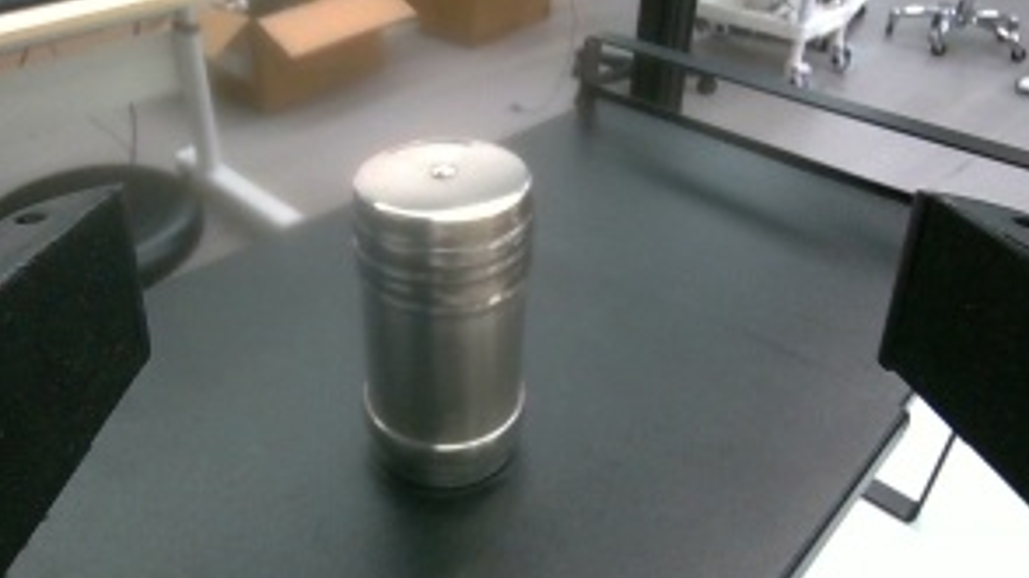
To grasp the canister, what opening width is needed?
I'd estimate 36 mm.
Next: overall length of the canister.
I'd put the canister at 86 mm.
